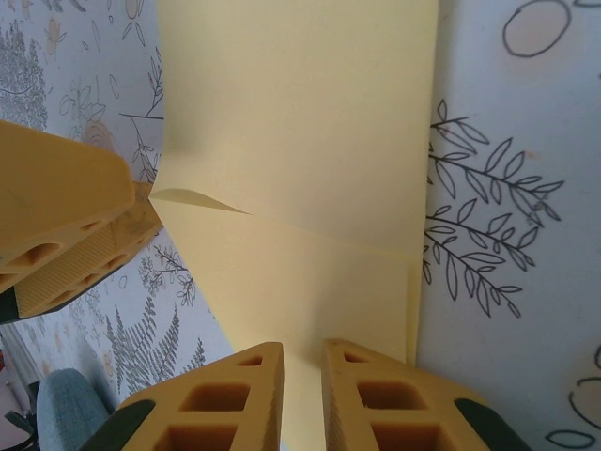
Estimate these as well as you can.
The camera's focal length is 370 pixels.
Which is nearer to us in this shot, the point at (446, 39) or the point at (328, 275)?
The point at (446, 39) is the nearer one.
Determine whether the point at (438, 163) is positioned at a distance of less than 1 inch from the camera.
no
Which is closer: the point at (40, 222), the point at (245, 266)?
Should be the point at (40, 222).
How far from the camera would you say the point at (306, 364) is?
Maybe 4.0 inches.
